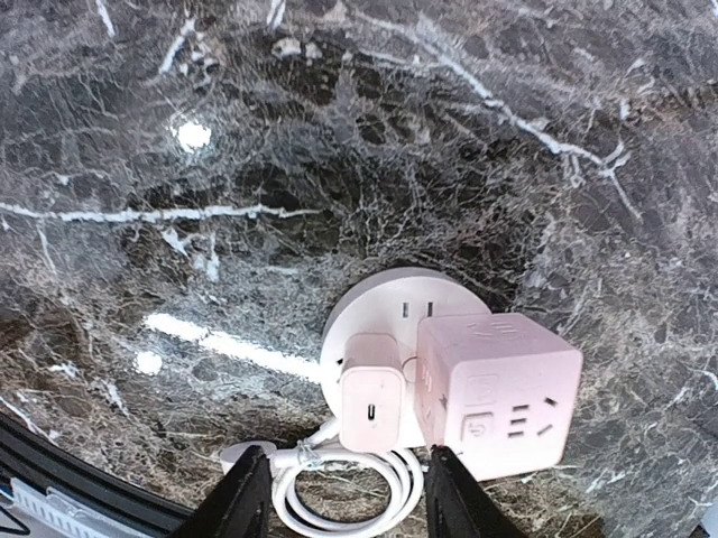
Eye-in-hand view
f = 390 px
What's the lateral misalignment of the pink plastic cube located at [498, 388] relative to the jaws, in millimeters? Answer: 56 millimeters to the right
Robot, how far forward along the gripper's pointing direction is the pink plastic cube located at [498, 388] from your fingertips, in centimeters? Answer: 4.0 centimeters
